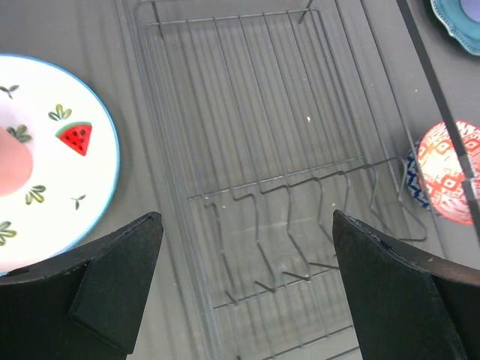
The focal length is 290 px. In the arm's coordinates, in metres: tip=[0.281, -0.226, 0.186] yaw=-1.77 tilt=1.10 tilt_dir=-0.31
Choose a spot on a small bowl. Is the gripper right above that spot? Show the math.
Small bowl: at (439, 164)
Where the gripper would land: (212, 232)
Gap right in the image ≈ 0.249 m
Gap up in the image ≈ 0.077 m
Image right, in the arm's axes = (cos(yaw), sin(yaw)) = (cos(-1.77), sin(-1.77)) = (-0.198, -0.980)
Image up, in the arm's axes = (-sin(yaw), cos(yaw)) = (0.980, -0.198)
Move = gap right * image right + gap up * image up = 0.249 * (-0.198, -0.980) + 0.077 * (0.980, -0.198) = (0.026, -0.259) m
New position = tip + move = (0.281, -0.226) + (0.026, -0.259) = (0.307, -0.485) m
Length of the move = sqrt(0.026^2 + (-0.259)^2) = 0.260 m
Lined up (within 0.02 m)? 0.260 >= 0.02, so no
